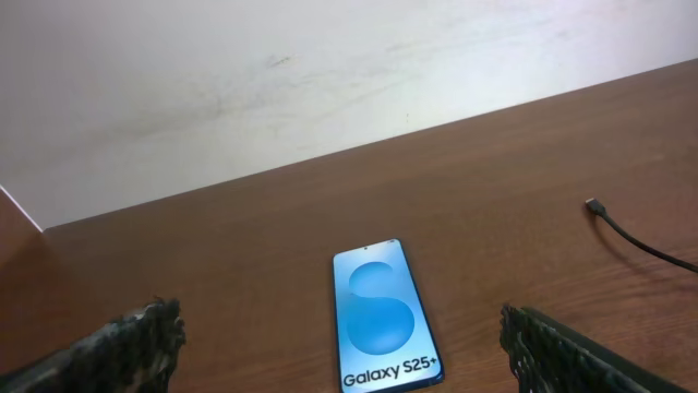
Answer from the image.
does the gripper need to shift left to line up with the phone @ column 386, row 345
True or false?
False.
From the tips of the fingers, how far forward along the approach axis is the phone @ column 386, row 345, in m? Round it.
0.12
